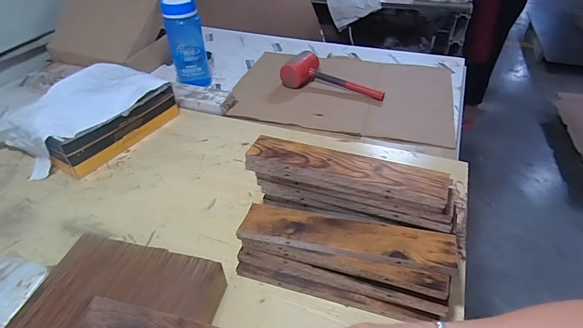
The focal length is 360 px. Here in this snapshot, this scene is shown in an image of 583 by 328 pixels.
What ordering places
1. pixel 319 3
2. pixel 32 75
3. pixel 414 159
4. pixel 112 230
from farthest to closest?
pixel 319 3, pixel 32 75, pixel 414 159, pixel 112 230

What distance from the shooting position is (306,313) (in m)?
0.530

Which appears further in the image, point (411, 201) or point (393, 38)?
point (393, 38)

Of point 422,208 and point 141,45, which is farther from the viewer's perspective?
point 141,45

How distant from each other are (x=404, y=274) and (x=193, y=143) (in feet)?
1.921

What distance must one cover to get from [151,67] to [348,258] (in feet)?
3.443

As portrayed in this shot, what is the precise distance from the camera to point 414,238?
0.517 metres

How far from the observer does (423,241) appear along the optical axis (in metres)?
0.511

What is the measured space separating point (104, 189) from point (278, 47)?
0.882m

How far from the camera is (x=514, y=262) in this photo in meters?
1.658

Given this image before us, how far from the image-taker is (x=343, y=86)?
1055mm

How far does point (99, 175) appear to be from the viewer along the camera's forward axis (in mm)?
799

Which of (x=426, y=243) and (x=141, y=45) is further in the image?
(x=141, y=45)

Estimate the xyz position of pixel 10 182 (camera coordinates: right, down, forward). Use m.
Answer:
(-0.611, 0.040, 0.780)

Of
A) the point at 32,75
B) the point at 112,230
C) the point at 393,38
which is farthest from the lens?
the point at 393,38

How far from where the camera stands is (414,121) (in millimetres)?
959

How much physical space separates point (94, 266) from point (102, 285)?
40 mm

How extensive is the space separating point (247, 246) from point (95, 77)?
0.654 meters

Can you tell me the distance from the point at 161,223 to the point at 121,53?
756 mm

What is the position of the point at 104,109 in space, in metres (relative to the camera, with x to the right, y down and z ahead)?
(-0.435, -0.127, 0.833)

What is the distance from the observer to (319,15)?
1.862 metres

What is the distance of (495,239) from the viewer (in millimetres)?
1740

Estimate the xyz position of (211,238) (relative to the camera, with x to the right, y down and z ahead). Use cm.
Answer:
(-14.4, 13.5, 64.8)
